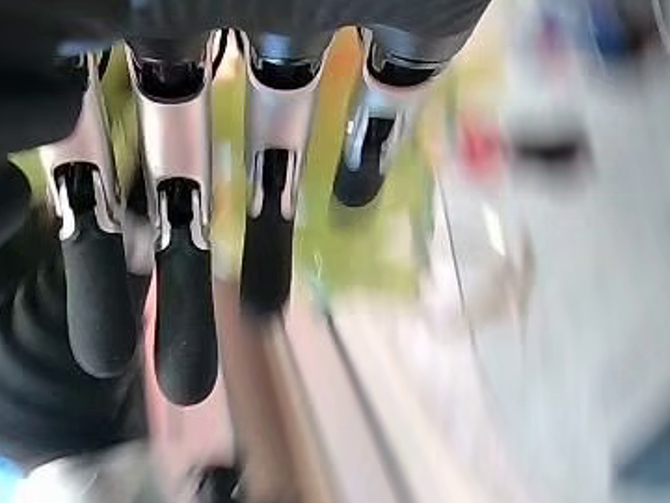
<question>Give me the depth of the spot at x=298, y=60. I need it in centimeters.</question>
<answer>12.2 centimeters.</answer>
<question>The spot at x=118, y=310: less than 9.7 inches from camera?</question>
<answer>yes</answer>
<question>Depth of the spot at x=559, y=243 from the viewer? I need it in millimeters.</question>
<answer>Estimated at 712 millimeters.</answer>
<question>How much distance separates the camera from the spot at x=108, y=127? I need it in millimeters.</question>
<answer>Around 126 millimeters.</answer>
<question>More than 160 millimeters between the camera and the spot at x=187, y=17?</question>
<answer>no</answer>
